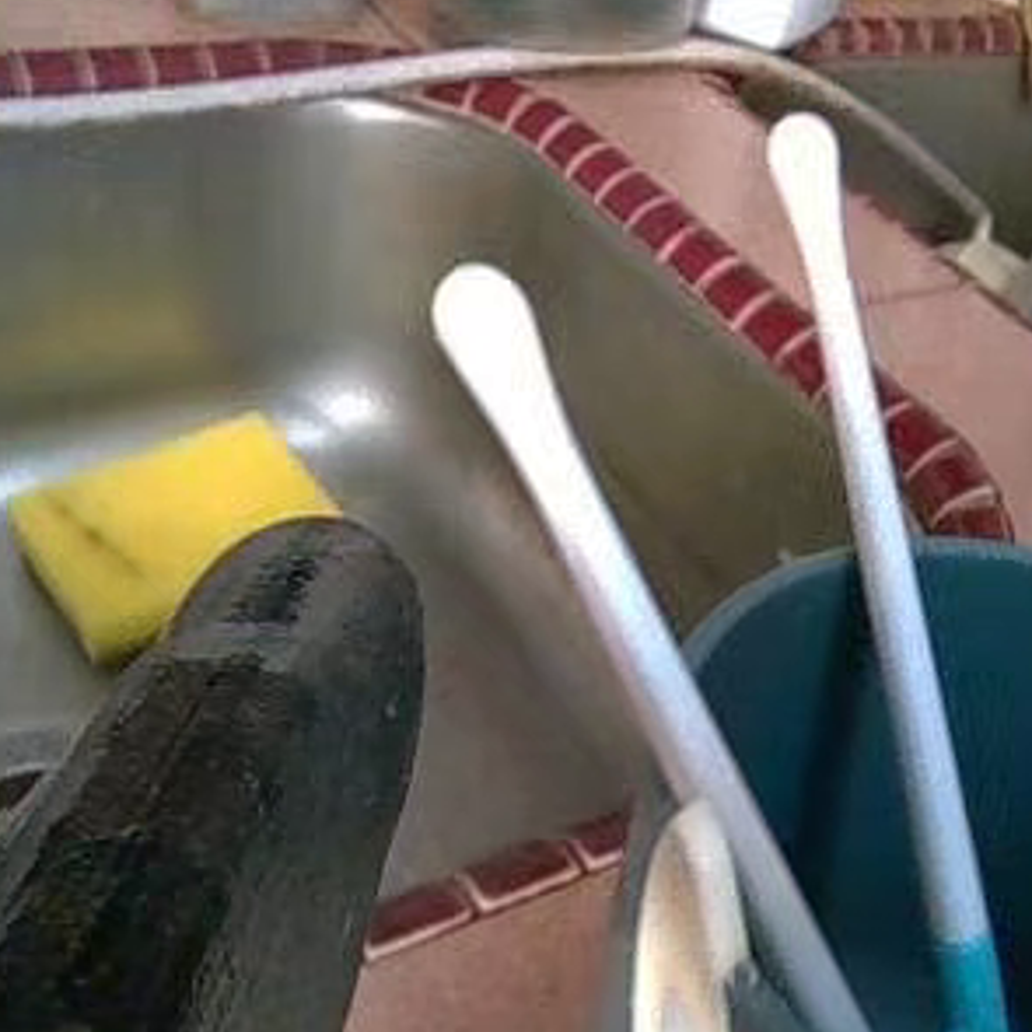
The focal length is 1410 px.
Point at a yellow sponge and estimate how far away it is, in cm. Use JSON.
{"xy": [180, 529], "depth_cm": 47.4}
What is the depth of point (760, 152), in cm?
48.6
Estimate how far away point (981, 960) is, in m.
0.161
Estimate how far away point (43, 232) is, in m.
0.453
